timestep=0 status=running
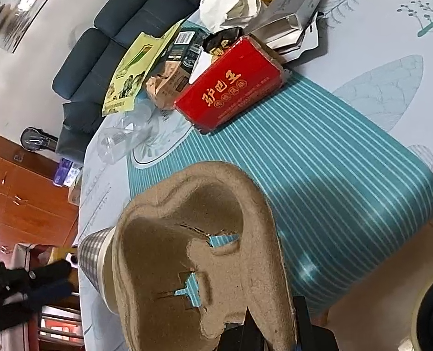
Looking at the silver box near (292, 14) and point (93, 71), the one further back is point (93, 71).
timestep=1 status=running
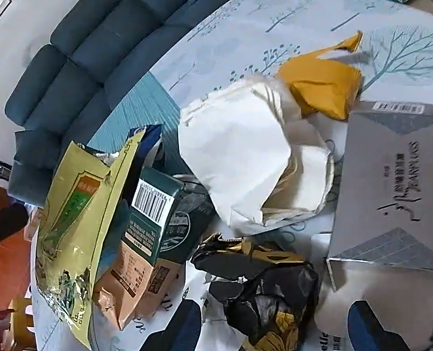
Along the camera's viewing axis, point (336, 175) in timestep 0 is 16.6 centimetres out.
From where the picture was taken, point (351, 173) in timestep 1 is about 12.8 centimetres away.
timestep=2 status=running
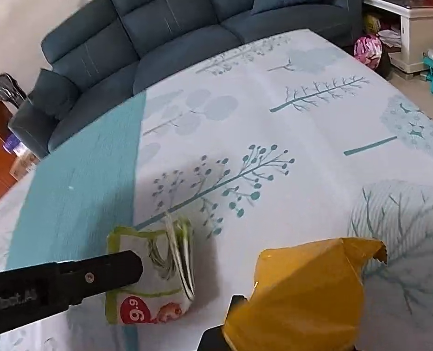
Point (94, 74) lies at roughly 164.0 centimetres from the camera.
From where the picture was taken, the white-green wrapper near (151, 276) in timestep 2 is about 15.3 centimetres away.
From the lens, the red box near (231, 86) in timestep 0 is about 23.0 centimetres away.
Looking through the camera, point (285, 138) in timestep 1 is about 12.4 centimetres away.
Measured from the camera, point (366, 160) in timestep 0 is 15.6 centimetres away.
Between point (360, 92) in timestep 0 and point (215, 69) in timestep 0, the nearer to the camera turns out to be point (360, 92) in timestep 0.
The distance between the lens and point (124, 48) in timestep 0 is 195.2 centimetres.
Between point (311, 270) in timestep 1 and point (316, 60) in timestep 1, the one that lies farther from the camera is point (316, 60) in timestep 1.
